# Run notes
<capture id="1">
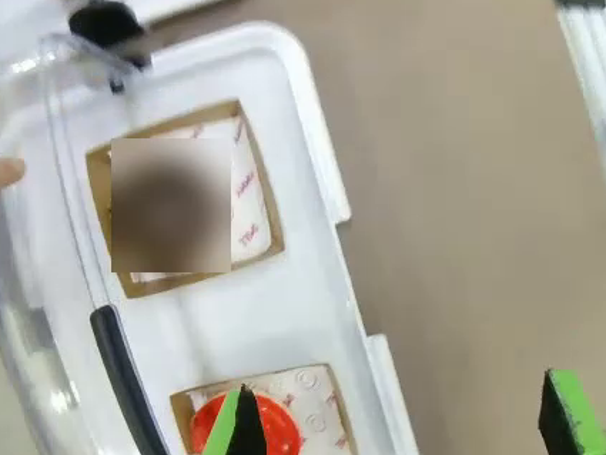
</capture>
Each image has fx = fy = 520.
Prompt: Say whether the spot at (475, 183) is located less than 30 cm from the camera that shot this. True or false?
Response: False

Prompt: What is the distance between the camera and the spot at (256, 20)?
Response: 43.4 cm

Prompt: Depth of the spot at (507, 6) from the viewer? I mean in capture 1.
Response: 42.1 cm

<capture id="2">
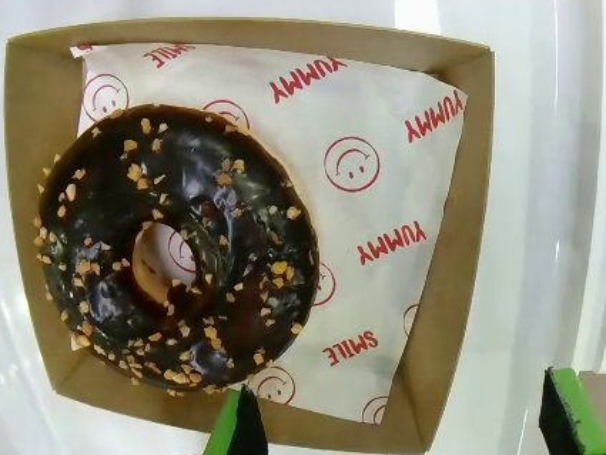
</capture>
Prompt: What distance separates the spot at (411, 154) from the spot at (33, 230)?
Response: 12.5 cm

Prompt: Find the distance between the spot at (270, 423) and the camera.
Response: 17.0 cm

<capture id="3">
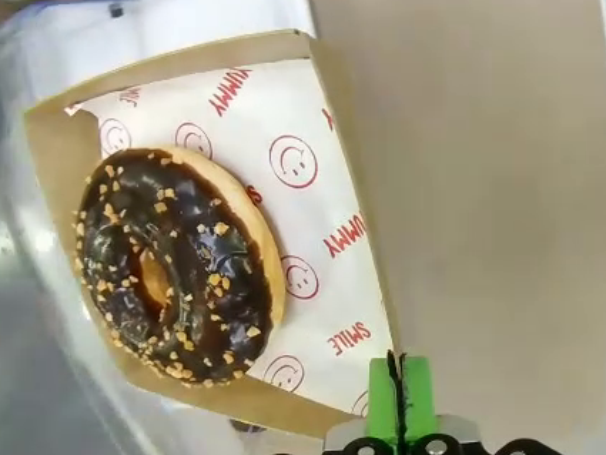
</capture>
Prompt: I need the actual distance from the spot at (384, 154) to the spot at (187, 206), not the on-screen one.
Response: 31.3 cm

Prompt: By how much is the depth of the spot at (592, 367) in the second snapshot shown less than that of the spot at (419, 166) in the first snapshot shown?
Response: 27.8 cm

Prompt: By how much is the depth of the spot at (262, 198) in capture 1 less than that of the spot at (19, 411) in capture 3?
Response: 173.1 cm

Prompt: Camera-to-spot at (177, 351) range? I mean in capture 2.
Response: 15.2 cm

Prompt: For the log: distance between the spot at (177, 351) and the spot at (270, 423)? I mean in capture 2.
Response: 4.4 cm

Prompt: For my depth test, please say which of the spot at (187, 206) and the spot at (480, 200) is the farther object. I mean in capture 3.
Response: The spot at (480, 200)

